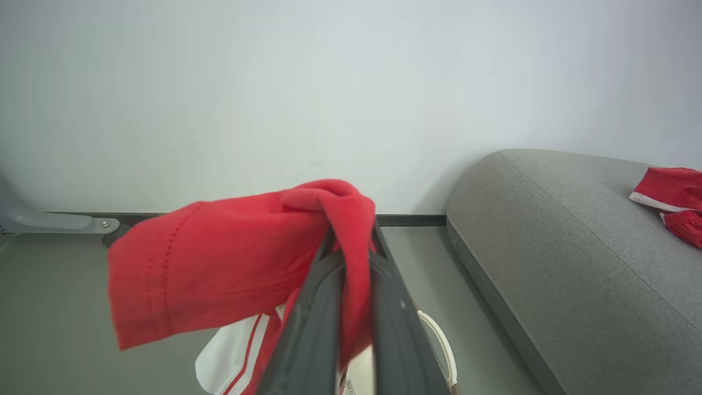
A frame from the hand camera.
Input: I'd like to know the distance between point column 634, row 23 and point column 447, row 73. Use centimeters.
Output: 44.1 cm
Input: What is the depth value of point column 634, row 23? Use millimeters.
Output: 524 mm
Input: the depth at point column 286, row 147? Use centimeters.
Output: 56.4 cm
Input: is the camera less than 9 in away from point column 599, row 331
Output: no
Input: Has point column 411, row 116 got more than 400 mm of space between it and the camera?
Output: yes
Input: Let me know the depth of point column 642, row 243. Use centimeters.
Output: 39.7 cm
